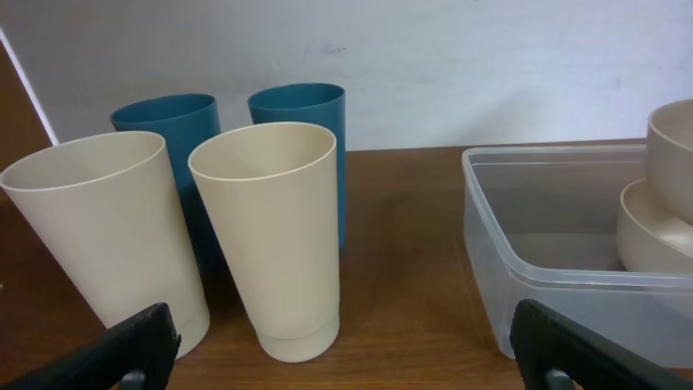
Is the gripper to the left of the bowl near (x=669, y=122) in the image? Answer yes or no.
Yes.

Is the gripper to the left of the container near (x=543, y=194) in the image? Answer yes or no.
Yes.

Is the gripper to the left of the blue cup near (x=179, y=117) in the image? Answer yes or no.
No.

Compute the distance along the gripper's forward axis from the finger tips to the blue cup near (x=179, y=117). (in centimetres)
Measured along the approach axis, the fingertips are short of the blue cup near (x=179, y=117) by 21.0 centimetres.

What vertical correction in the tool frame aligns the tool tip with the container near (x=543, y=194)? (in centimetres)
For the arm to point straight at the container near (x=543, y=194), its up/down shift in the gripper's frame is 8.8 centimetres down.

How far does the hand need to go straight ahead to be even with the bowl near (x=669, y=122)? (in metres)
Only counting the approach direction, the bowl near (x=669, y=122) is forward of the fingertip plane by 0.187 metres.

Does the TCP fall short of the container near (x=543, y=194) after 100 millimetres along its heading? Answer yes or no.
Yes.

